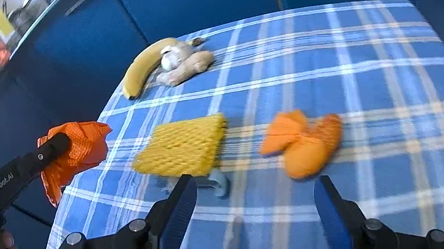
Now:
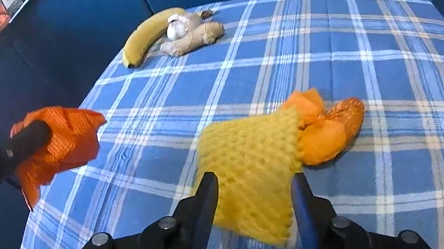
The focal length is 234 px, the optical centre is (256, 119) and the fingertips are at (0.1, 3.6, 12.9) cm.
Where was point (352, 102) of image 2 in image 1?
[330, 118]
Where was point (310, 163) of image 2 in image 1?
[296, 177]
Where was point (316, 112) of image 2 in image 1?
[299, 130]
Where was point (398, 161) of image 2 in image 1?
[379, 167]
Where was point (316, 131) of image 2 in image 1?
[299, 148]
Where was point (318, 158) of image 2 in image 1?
[302, 172]
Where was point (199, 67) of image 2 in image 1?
[194, 95]
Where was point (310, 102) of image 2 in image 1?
[293, 121]
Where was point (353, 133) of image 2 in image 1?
[333, 146]
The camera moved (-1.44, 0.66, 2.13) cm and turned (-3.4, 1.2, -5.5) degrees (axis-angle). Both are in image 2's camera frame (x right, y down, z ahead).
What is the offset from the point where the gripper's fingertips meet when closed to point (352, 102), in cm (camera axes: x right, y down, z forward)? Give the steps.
Match in image 1: (330, 118)
Lens distortion: too large to triangulate
Depth ~ 16.4 cm
Right of the camera ~ 7.2 cm
Down from the camera ~ -1.2 cm
From the fingertips = (right, down, depth) - fingertips = (7.2, -1.2, 16.4) - (0.1, 3.6, 12.9) = (7.1, -4.8, 3.5) cm
Would closing now pinch that exact spot? no
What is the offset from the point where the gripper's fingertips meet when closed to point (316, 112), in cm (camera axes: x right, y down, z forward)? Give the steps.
Match in image 1: (299, 130)
Lens distortion: small
Corrected for the turn = (299, 130) rotated by (3.4, -1.2, 5.5) degrees = (293, 120)
Shift in x = 293 - 316 = -23 px
Pixels from centre = 293 - 256 = 37 px
Depth = (focal length * move right - pixels from centre * move ahead) / shift = (234 * (-1.44) - 37 * 2.13) / (-23) = (-336.96 - 78.81) / (-23) = -415.77 / (-23) = 18.1 cm
Right of the camera = (x - centre x) * depth / focal length = (316 - 256) * 18.1 / 234 = 4.6 cm
Down from the camera = (y - centre y) * depth / focal length = (112 - 119) * 18.1 / 234 = -0.5 cm
From the fingertips = (right, down, depth) - fingertips = (4.6, -0.5, 18.1) - (0.1, 3.6, 12.9) = (4.5, -4.1, 5.2) cm
Would closing now pinch that exact spot? no
